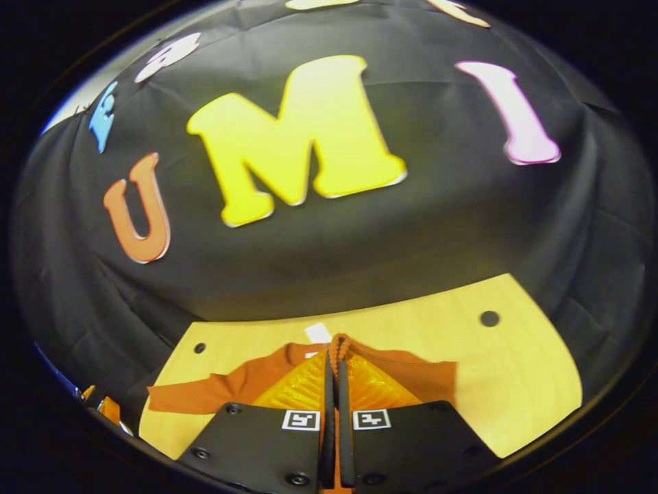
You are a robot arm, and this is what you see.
<question>what depth is the point at (258, 210) at
Answer in inches. No need to be exact.</question>
<answer>16 in</answer>
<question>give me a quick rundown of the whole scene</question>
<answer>A wide fisheye view looks over a gripper at a light wood table with a rust-colored long-sleeved garment on it. Behind the table hangs a black cloth with big colorful letters, including a yellow M, an orange U and a pink I.</answer>
<question>Now find how far the point at (309, 116) is from the garment at (225, 391). Answer in inches. No need to be exact.</question>
<answer>28 in</answer>
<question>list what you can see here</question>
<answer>A rust-colored long-sleeved garment on a wooden table, black gripper parts with square markers and orange-yellow fingers, and colorful letters on a black cloth backdrop.</answer>
<question>When you look at this picture and think about how far things are from the camera, which would you say is nearer, the point at (197, 318) or the garment at (225, 391)?</question>
<answer>the garment at (225, 391)</answer>
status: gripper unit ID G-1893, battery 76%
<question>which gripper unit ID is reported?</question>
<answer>G-1893</answer>
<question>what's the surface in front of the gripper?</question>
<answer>A light wood tabletop</answer>
<question>If I'm looking through this camera, how far away is the point at (376, 132), in inches? No need to be exact.</question>
<answer>13 in</answer>
